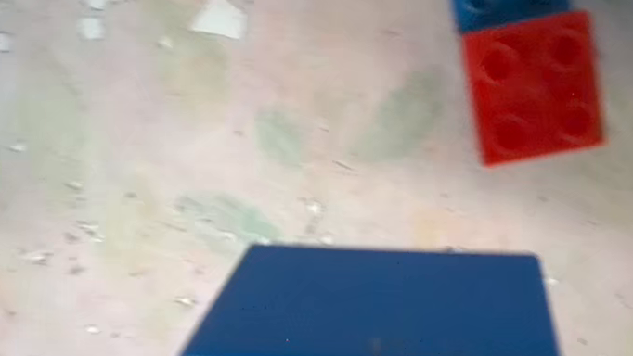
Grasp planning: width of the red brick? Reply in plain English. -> The red brick is approximately 3.1 cm in width.
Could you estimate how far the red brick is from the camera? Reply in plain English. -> The distance between the lens and the red brick is 15.4 cm.
